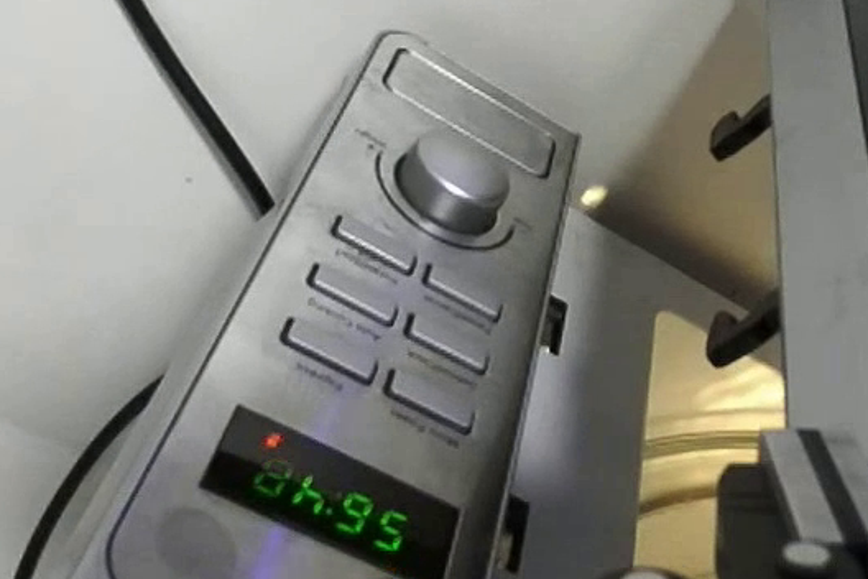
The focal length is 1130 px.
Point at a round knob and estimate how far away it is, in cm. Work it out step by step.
Position in the image: (452, 183)
Edge pixels: (401, 156), (501, 206)
Span in the image = sqrt((501 - 401)^2 + (206 - 156)^2) = 112 px
Physical span ≈ 3.1 cm
Distance from the camera = focal length * physical span / span in the image = 1130 * 3.1 / 112 = 31.3 cm
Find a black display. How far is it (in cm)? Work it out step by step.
Position in the image: (300, 482)
Edge pixels: (218, 445), (449, 550)
Span in the image = sqrt((449 - 218)^2 + (550 - 445)^2) = 254 px
Physical span ≈ 5.4 cm
Distance from the camera = focal length * physical span / span in the image = 1130 * 5.4 / 254 = 24.0 cm
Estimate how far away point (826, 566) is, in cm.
12.0
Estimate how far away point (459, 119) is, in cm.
36.0
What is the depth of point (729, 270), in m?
0.446
